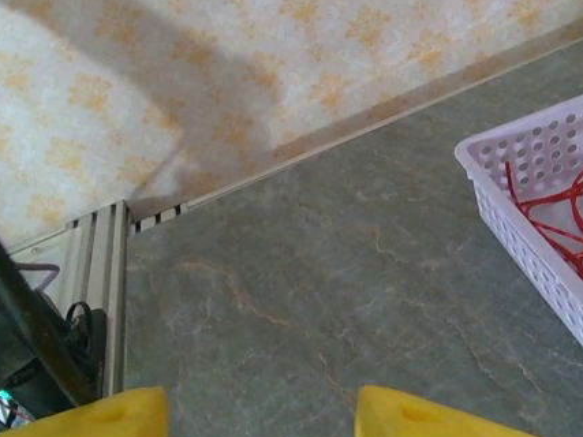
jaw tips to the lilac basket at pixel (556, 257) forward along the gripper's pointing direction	22 cm
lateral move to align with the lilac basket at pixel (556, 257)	18 cm right
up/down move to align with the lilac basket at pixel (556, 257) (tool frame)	10 cm down
